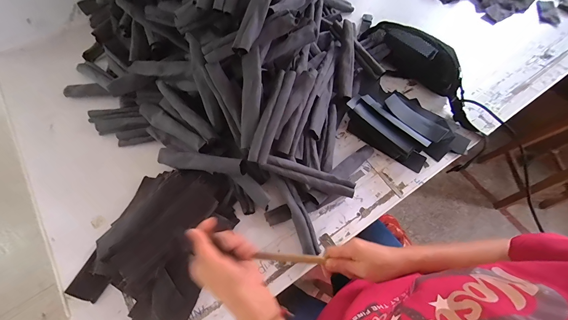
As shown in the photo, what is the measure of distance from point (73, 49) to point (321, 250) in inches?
34.10

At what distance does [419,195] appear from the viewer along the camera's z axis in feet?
4.484

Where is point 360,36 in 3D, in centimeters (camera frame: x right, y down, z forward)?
(21.1, -34.0, 73.1)

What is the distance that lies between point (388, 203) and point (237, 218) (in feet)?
1.040

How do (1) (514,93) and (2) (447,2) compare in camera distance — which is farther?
(2) (447,2)

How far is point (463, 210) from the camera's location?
1.372 meters

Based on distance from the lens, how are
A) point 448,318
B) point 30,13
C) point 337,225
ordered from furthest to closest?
point 30,13, point 337,225, point 448,318

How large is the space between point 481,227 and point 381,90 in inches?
43.92

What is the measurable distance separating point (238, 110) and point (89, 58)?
478 millimetres

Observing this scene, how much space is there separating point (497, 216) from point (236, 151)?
1507mm

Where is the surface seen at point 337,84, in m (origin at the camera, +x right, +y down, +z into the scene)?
(0.124, -0.173, 0.610)

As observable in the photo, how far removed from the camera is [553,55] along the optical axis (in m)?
0.797

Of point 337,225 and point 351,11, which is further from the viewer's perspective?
point 351,11

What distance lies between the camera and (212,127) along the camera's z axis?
54.3 cm

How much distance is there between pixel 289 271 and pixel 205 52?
16.81 inches

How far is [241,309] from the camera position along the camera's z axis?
1.141ft

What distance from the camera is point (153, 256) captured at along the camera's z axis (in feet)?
1.505

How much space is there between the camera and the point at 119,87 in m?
0.577

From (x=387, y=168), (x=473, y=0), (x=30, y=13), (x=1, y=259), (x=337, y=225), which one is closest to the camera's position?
(x=337, y=225)

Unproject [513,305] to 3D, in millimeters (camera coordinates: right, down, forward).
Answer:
(201, 127, 229)

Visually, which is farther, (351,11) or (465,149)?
(351,11)

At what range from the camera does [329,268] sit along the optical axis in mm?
425

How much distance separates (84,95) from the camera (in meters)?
0.640
